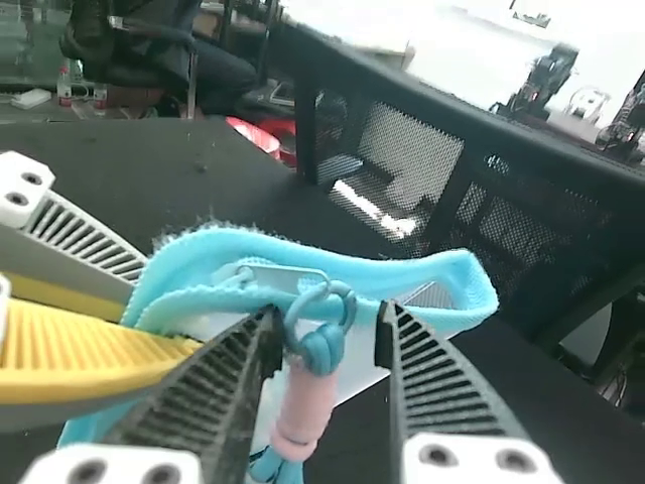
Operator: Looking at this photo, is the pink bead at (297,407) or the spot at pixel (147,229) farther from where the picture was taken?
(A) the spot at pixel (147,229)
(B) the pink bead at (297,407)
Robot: (A) the spot at pixel (147,229)
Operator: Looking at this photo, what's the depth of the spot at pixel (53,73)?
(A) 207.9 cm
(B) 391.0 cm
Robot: (A) 207.9 cm
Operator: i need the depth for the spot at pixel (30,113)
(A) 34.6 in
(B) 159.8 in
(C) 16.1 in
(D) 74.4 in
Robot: (D) 74.4 in
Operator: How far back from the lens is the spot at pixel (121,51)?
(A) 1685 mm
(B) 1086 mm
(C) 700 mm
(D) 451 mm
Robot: (A) 1685 mm
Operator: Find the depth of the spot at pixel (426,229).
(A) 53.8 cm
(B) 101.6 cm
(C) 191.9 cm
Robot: (A) 53.8 cm
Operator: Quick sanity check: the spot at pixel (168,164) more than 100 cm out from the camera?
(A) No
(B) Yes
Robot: (A) No
